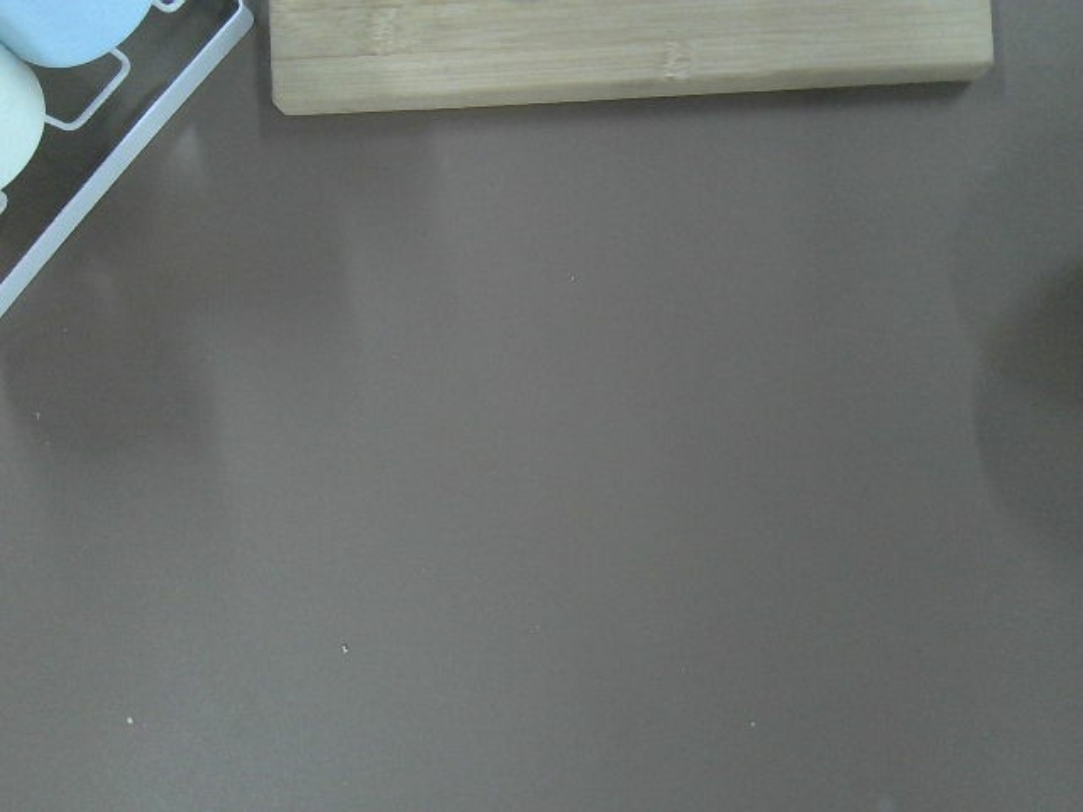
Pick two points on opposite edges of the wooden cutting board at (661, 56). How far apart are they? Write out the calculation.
Real size ≈ 32.6 cm
Edge pixels: (273, 56), (992, 56)
Size in pixels = 992 - 273 = 719 px
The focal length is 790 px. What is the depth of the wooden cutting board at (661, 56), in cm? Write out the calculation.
Depth = focal length · real size / size in pixels = 790 · 32.6 / 719 = 35.8 cm
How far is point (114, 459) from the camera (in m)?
0.376
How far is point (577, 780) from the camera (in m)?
0.371
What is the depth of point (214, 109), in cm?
37.5
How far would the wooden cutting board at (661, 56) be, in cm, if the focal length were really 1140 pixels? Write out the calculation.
Depth = focal length · real size / size in pixels = 1140 · 32.6 / 719 = 51.7 cm
